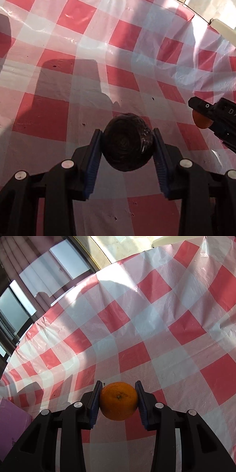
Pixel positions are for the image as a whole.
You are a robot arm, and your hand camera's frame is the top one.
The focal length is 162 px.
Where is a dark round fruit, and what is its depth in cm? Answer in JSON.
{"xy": [128, 142], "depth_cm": 10.4}
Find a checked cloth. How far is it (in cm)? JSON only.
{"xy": [65, 52], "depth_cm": 25.7}
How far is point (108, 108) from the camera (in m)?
0.207
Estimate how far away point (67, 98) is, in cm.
18.6
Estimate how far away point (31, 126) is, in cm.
13.7
